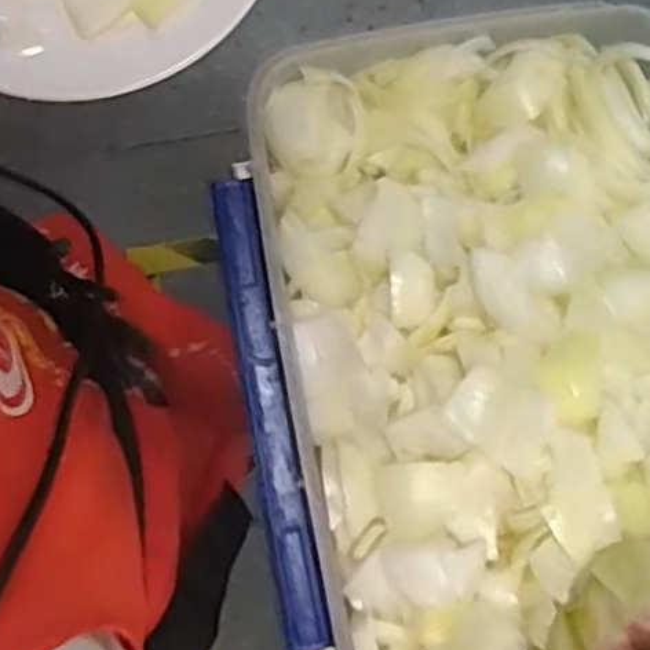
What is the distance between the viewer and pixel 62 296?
1.875 ft

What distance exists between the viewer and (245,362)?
597mm

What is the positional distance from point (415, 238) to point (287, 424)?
13.8 cm

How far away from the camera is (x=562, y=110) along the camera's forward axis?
601 millimetres

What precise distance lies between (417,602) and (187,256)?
1183mm

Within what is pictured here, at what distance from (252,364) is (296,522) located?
0.319ft

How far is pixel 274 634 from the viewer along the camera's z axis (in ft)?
5.234

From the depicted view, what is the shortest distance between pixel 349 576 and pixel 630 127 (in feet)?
1.094

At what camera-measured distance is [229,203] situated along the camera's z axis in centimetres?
59.4

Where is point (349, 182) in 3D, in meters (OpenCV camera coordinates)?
(0.016, -0.096, 0.615)

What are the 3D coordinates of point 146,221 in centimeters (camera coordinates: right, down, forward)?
(-32.2, -18.9, 164.5)

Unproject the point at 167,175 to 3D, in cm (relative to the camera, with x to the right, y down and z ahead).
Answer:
(-28.8, -27.3, 165.4)

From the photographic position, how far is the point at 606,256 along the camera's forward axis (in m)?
0.594

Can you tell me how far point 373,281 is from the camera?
0.578 meters

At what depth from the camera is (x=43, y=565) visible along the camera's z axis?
0.328 m

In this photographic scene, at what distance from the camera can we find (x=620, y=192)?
0.597 meters

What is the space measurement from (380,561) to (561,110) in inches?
11.81

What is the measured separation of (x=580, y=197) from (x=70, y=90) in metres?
0.320
